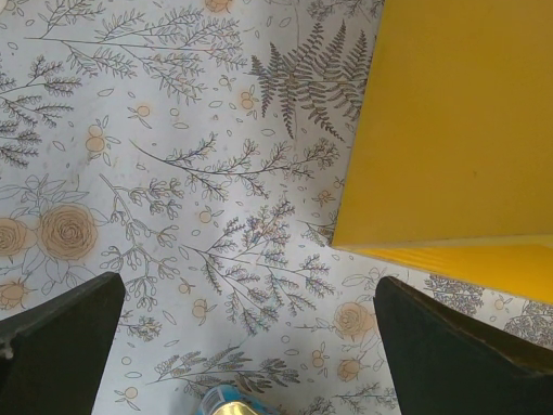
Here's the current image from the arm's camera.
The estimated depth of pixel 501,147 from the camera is 18.2 cm.
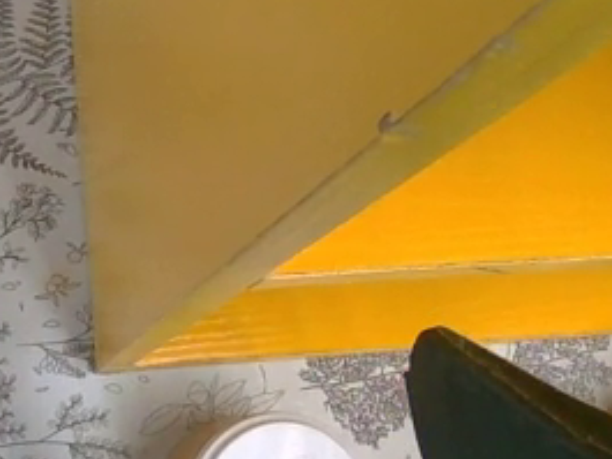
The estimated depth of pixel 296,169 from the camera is 13.8 cm.
